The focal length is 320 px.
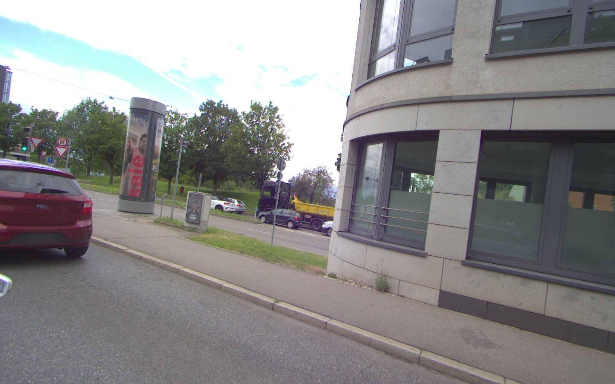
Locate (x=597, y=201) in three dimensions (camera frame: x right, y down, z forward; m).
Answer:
(3.95, 0.01, 4.33)

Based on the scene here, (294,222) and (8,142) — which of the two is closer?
(294,222)

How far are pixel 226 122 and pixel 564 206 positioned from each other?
40274 millimetres

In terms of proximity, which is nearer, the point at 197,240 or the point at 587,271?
the point at 587,271

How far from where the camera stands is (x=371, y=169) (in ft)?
31.5

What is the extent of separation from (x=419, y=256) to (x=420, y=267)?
0.18 m

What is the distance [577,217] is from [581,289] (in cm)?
96

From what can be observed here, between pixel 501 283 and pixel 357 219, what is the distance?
2869 mm

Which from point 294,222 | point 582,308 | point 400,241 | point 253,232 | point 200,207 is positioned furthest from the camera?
point 294,222

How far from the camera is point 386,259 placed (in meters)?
5.61

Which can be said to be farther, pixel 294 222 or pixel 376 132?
pixel 294 222

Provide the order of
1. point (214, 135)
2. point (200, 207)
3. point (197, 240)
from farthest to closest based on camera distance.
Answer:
point (214, 135)
point (200, 207)
point (197, 240)

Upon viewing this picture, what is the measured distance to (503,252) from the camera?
191 inches

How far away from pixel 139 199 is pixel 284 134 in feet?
69.3

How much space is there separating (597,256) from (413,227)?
2.50 m

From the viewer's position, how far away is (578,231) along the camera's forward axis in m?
4.45

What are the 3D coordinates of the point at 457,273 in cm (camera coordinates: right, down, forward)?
(233, 109, 495)

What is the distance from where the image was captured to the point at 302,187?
39.3 meters

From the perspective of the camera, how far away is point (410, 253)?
5.33 metres

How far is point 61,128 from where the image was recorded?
4768 centimetres

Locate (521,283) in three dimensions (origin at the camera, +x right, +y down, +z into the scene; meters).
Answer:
(3.06, 1.15, 4.54)

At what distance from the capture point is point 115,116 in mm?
43061

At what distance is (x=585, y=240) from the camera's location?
14.4ft
